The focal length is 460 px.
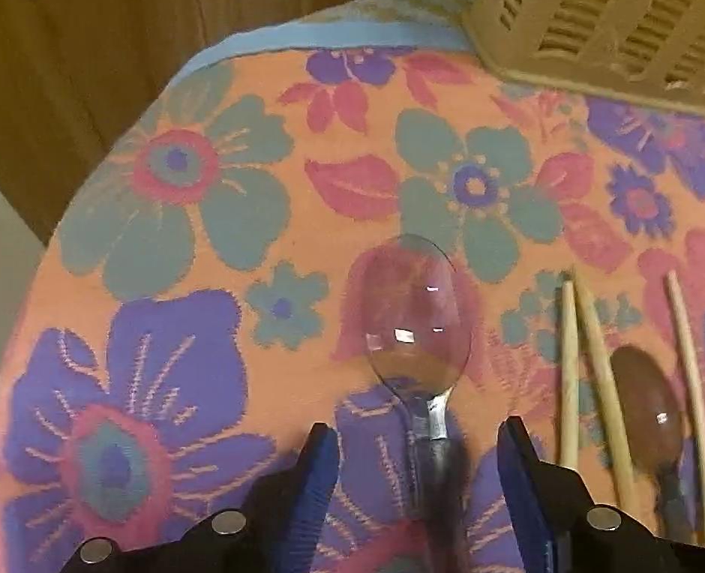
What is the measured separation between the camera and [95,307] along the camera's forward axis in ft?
0.462

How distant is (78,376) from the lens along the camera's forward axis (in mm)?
131

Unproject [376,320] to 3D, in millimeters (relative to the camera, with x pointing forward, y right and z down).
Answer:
(148, 8, 11)

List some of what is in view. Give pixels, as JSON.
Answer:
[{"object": "clear plastic spoon", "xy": [422, 341]}]

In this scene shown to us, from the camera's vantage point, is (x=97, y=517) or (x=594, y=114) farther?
(x=594, y=114)

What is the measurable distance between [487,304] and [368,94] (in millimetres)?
105

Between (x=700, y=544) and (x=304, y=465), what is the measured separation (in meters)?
0.155

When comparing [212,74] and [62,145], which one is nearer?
[212,74]

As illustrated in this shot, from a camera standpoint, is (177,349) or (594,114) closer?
(177,349)

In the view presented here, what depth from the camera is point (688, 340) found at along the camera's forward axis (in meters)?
0.150

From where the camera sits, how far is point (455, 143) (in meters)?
0.183

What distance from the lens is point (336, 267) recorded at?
15.4 centimetres

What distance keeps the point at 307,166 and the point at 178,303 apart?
69 mm

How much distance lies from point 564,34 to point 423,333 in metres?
0.162

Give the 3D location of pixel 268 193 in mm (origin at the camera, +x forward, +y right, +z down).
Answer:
(164, -31, -34)

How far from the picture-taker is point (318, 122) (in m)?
0.180

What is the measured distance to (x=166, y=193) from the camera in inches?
6.32

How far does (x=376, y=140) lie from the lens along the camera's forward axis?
0.587ft
